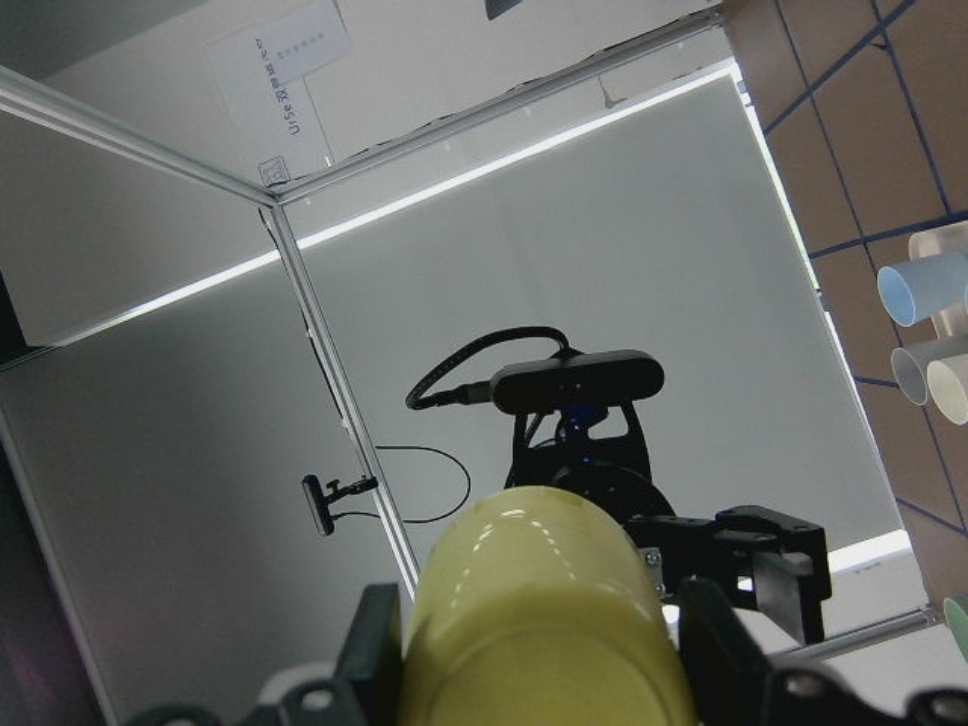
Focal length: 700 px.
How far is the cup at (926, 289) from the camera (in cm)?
81.2
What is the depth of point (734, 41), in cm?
126.7
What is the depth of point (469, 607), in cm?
14.4
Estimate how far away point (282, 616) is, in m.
2.695
